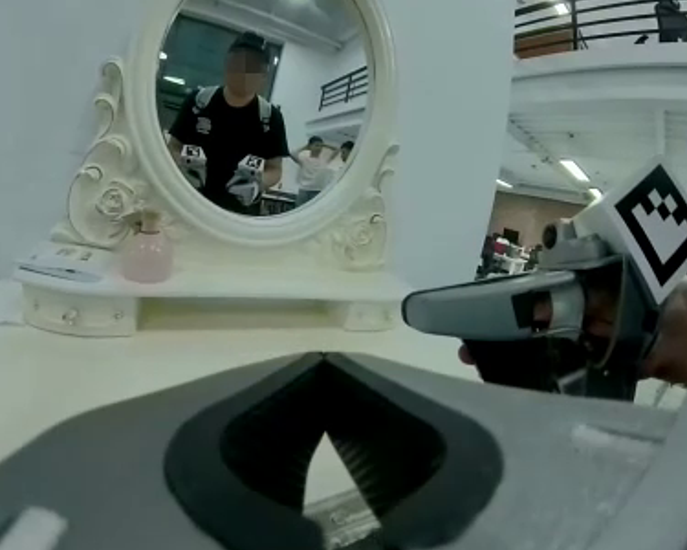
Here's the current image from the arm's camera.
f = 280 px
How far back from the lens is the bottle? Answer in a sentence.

I'd estimate 34.0 centimetres.

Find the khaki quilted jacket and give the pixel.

I can't spot any khaki quilted jacket.

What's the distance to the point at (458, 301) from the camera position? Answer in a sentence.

That's 16.2 centimetres.

